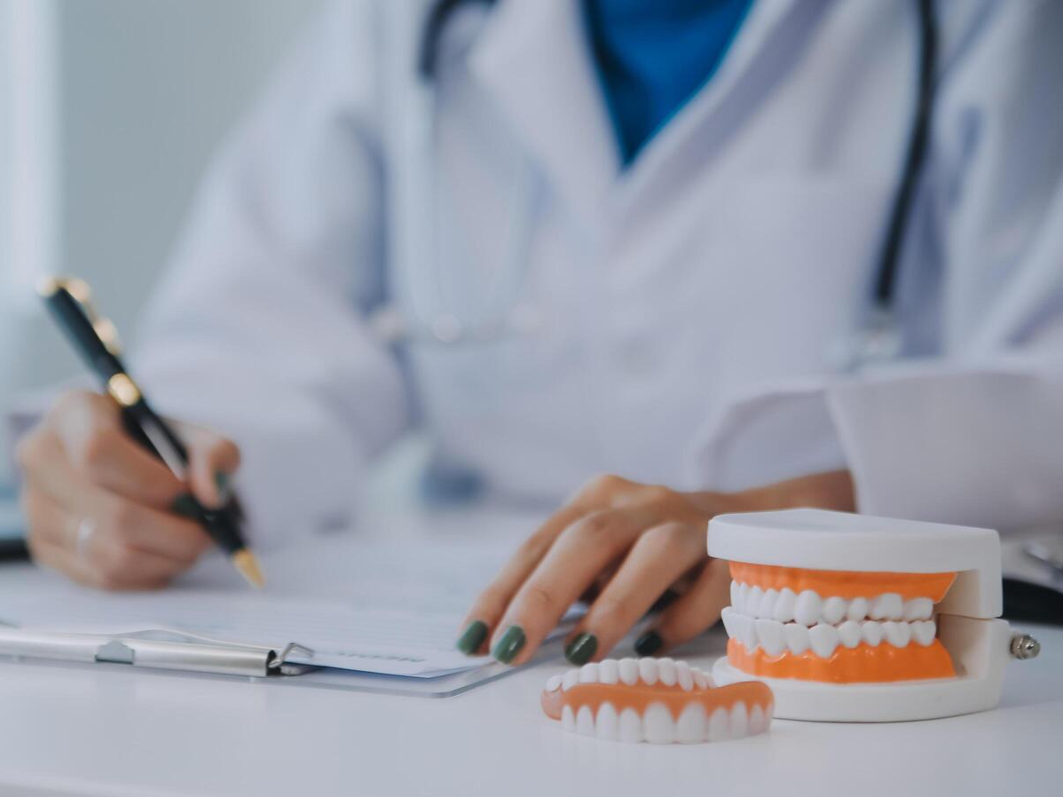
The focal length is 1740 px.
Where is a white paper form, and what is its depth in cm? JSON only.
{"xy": [315, 604], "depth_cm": 56.3}
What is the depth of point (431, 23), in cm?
83.7
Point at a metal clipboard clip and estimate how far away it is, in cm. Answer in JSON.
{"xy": [141, 651], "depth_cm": 48.3}
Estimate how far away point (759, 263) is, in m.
0.760
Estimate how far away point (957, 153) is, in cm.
73.0
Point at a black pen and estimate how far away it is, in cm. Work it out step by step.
Position in the image: (141, 414)
Edges: (50, 278), (262, 586)
Size in the image = √((262 - 50)² + (586 - 278)²) = 374 px
Physical size ≈ 13.6 cm
Depth = focal length · physical size / size in the image = 1740 · 13.6 / 374 = 63.3 cm
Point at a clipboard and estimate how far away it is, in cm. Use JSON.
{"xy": [176, 658], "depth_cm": 47.8}
